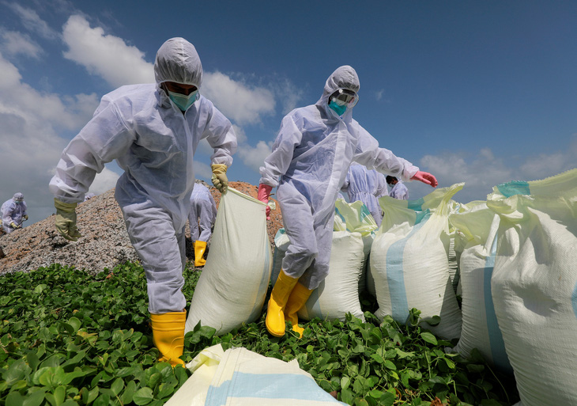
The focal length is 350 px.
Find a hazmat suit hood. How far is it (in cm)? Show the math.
Pixel: (178, 63)
Edges: (158, 49), (201, 80)
Apparent size = sqrt((201 - 158)**2 + (80 - 49)**2) = 53 px
Actual size ~ 23.5 cm
Depth = focal length * actual size / apparent size = 350 * 23.5 / 53 = 155.2 cm
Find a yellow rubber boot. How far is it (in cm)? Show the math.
Pixel: (279, 304)
Edges: (273, 335), (285, 274)
Apparent size = sqrt((285 - 273)**2 + (335 - 274)**2) = 62 px
Actual size ~ 33.4 cm
Depth = focal length * actual size / apparent size = 350 * 33.4 / 62 = 188.5 cm
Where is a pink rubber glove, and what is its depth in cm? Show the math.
Pixel: (265, 196)
Edges: (262, 184), (268, 219)
Apparent size = sqrt((268 - 262)**2 + (219 - 184)**2) = 36 px
Actual size ~ 20.4 cm
Depth = focal length * actual size / apparent size = 350 * 20.4 / 36 = 198.3 cm
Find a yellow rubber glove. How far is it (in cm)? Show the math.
Pixel: (66, 220)
Edges: (57, 199), (73, 240)
Apparent size = sqrt((73 - 57)**2 + (240 - 199)**2) = 44 px
Actual size ~ 21.7 cm
Depth = focal length * actual size / apparent size = 350 * 21.7 / 44 = 172.6 cm
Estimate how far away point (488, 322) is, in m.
1.362
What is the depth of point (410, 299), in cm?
171.0
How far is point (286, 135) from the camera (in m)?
1.922
